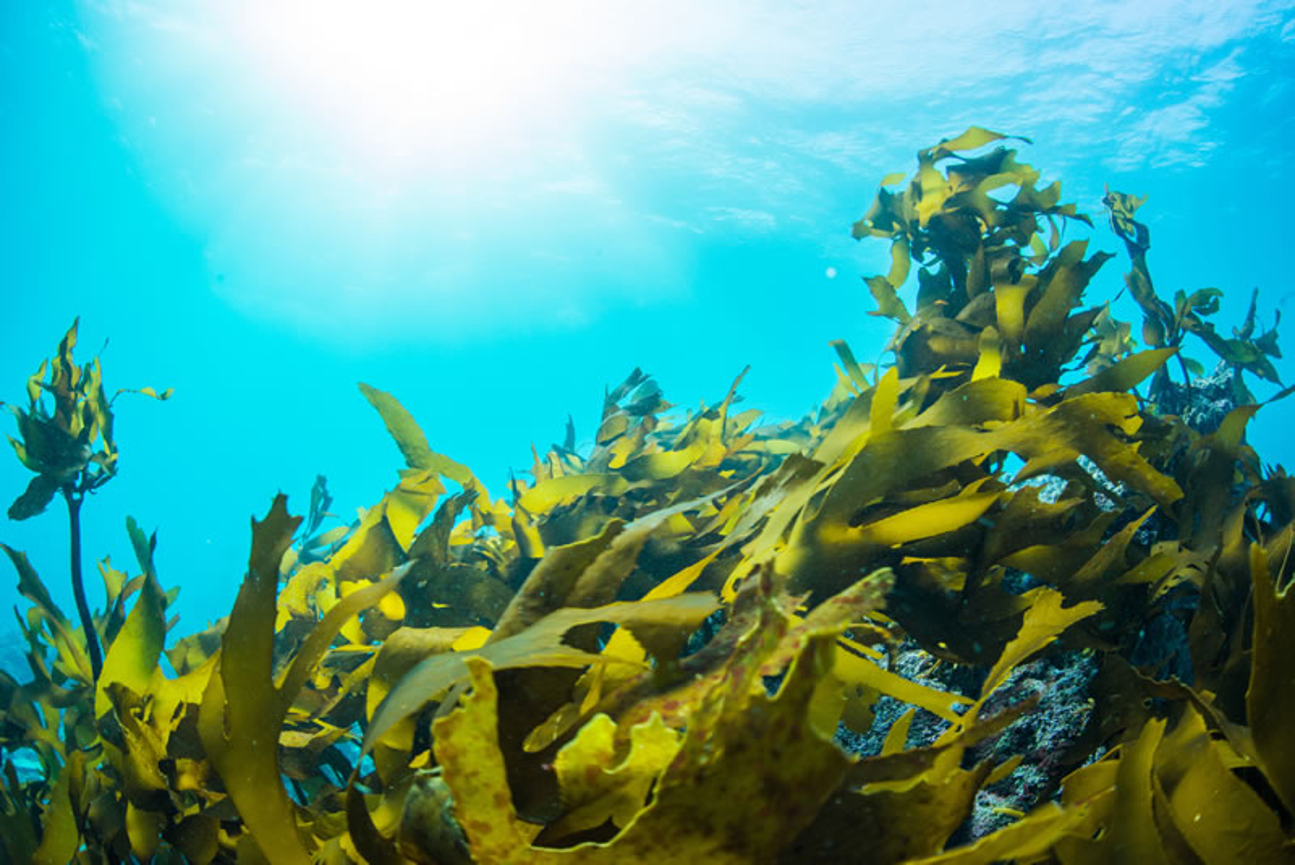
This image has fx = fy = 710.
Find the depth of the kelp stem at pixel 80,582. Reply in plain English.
1185 millimeters.
